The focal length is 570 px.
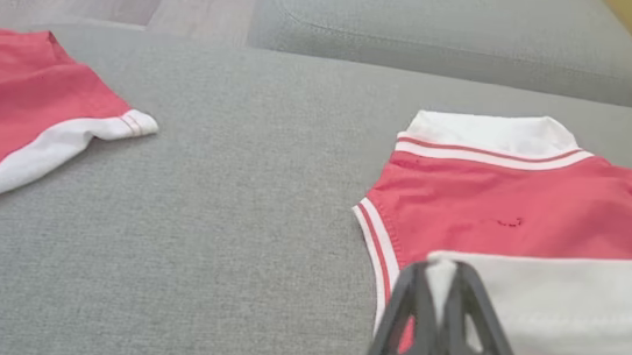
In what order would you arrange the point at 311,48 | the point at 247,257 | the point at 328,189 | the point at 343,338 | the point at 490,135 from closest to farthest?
the point at 343,338, the point at 247,257, the point at 328,189, the point at 490,135, the point at 311,48

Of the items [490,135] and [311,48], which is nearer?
[490,135]

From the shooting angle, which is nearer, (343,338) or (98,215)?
(343,338)

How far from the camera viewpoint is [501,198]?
36.7 cm

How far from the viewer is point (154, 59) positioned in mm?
507

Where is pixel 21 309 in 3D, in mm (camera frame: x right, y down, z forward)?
(-139, 64, 298)

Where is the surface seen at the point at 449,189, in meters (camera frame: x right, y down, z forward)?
(0.088, 0.007, 0.371)

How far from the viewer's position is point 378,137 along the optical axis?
1.416 ft

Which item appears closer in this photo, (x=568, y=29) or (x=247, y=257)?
(x=247, y=257)

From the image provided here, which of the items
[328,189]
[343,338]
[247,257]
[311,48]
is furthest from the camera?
[311,48]

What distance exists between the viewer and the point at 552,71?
0.71m

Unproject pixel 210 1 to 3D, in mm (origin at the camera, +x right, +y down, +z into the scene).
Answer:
(-258, -443, 1564)

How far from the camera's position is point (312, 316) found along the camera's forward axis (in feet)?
0.98

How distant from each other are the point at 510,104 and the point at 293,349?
0.33 meters

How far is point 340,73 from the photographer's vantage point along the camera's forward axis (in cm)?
52.7

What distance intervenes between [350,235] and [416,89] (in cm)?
21.5

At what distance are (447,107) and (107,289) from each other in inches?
12.01

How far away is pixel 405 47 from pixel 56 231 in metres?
0.48

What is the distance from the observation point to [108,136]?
1.292 ft

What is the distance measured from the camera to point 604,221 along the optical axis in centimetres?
33.7

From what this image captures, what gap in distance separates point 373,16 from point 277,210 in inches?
16.83

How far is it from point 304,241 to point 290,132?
11.4cm

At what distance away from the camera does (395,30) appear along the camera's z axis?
70.7 centimetres
